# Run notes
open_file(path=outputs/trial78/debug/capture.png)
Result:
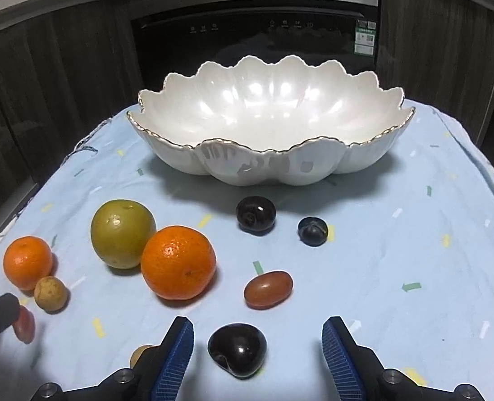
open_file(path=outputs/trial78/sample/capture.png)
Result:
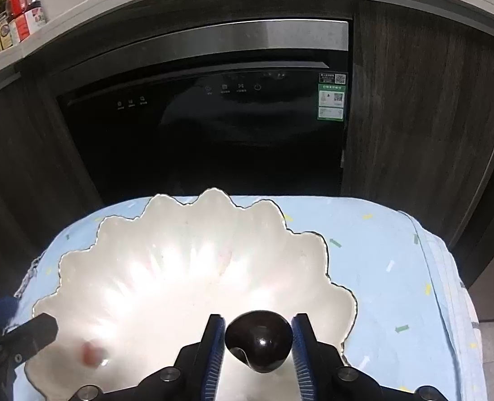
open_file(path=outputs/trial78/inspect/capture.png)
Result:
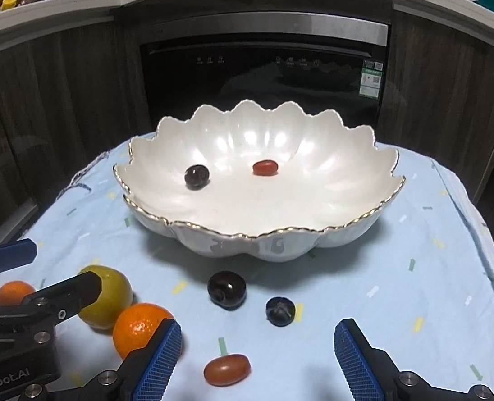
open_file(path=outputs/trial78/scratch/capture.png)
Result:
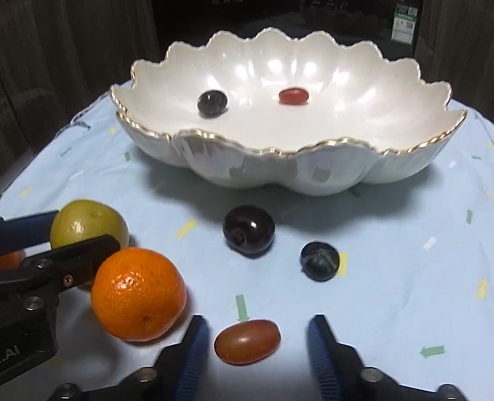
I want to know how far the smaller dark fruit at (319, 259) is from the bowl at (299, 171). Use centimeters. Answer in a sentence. The smaller dark fruit at (319, 259) and the bowl at (299, 171) sit about 4.5 centimetres from each other.
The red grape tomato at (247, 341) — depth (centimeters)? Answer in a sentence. The depth of the red grape tomato at (247, 341) is 10.2 centimetres.
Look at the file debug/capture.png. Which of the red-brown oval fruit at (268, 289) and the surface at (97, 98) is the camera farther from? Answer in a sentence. Of the red-brown oval fruit at (268, 289) and the surface at (97, 98), the one with the larger depth is the surface at (97, 98).
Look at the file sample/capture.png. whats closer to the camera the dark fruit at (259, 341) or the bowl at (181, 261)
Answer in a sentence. Of the dark fruit at (259, 341) and the bowl at (181, 261), the one in front from the camera's view is the dark fruit.
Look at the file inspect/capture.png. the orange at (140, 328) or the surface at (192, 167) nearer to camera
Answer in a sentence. Of the orange at (140, 328) and the surface at (192, 167), the shallower in depth is the orange at (140, 328).
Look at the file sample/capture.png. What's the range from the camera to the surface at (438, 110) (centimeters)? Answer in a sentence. The photo places the surface at (438, 110) at a depth of 37.0 centimetres.
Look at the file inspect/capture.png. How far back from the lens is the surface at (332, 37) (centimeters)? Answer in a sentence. The distance between the camera and the surface at (332, 37) comes out to 47.9 centimetres.
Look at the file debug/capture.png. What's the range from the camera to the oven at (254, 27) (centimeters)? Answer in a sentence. The oven at (254, 27) sits 53.4 centimetres from the camera.
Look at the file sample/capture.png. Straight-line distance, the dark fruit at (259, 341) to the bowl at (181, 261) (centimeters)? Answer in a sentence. The distance of the dark fruit at (259, 341) from the bowl at (181, 261) is about 20.1 centimetres.
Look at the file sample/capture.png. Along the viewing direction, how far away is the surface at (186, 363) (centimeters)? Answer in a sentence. The distance from the camera to the surface at (186, 363) is 7.3 centimetres.
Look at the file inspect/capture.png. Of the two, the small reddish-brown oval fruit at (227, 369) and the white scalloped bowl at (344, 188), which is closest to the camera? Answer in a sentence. From the camera's viewpoint, the closer of the small reddish-brown oval fruit at (227, 369) and the white scalloped bowl at (344, 188) is the small reddish-brown oval fruit.
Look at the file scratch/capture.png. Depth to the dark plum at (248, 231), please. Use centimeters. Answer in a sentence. The depth at the dark plum at (248, 231) is 14.1 centimetres.
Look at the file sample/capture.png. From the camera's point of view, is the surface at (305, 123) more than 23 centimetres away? yes
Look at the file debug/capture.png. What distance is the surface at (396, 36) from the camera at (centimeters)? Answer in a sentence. The surface at (396, 36) lies at roughly 45.5 centimetres from the camera.
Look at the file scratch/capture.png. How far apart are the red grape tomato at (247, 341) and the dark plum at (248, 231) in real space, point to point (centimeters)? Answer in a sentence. A string stretched from the red grape tomato at (247, 341) to the dark plum at (248, 231) would measure 5.7 centimetres.
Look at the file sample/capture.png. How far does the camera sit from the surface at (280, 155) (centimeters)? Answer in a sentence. The surface at (280, 155) sits 50.3 centimetres from the camera.
